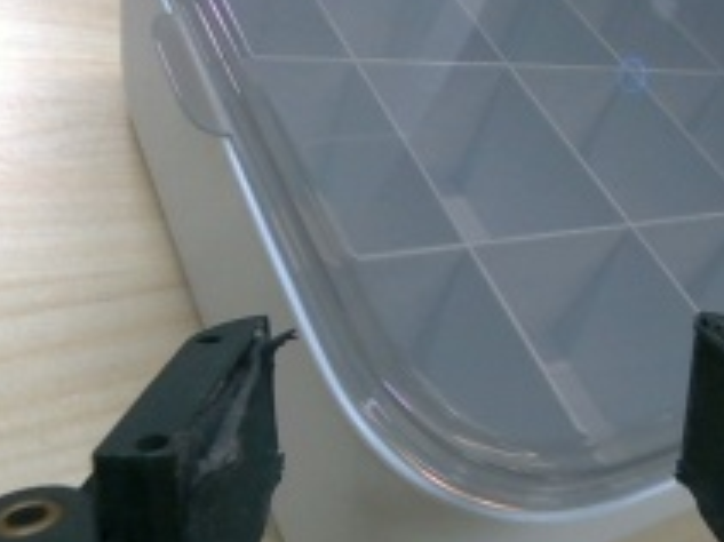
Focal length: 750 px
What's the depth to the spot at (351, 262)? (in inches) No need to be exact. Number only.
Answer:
6
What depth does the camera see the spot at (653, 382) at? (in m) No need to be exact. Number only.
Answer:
0.16
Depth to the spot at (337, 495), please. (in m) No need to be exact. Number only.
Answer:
0.15
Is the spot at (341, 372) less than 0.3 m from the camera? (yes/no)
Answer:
Yes.
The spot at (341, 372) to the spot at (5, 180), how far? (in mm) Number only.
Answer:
161
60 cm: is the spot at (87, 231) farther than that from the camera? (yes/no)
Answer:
No.
